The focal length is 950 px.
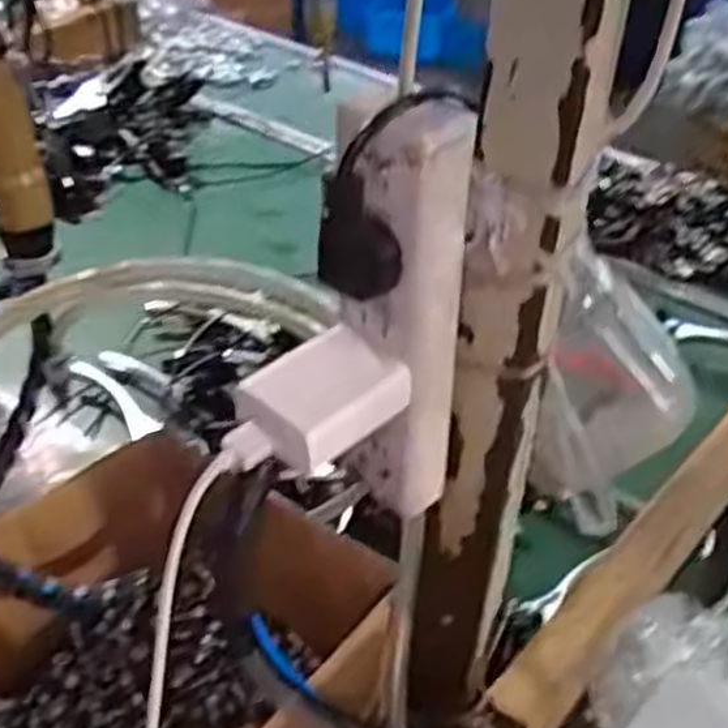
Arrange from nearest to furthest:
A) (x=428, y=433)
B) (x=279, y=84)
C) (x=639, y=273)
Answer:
(x=428, y=433), (x=639, y=273), (x=279, y=84)

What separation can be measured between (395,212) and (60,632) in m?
0.41

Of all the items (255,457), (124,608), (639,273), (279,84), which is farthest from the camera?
(279,84)

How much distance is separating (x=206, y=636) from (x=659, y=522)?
1.087 feet

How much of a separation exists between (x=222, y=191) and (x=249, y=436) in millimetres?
948

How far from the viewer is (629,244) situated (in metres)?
1.14

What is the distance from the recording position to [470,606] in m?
0.51

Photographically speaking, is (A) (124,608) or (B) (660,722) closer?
(B) (660,722)

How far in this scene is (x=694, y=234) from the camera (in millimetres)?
1156

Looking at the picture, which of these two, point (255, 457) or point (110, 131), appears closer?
point (255, 457)

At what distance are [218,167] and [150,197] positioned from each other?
0.14 m

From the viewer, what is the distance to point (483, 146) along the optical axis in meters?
0.36

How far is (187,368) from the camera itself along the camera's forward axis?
0.87 meters

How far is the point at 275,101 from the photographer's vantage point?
1587mm

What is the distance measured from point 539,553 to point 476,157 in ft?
1.70

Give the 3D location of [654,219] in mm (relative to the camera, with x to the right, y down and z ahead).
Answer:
(345, -171, 1157)

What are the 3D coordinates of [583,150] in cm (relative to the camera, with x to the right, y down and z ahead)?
(8.0, -7.8, 35.4)

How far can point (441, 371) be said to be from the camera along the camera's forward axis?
0.41m

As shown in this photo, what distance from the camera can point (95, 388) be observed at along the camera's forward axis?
902mm

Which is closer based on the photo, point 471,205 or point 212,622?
point 471,205

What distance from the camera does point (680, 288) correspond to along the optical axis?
1090 mm

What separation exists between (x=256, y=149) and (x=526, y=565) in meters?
0.77

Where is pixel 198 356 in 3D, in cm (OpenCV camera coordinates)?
(-15.1, -0.6, 86.8)
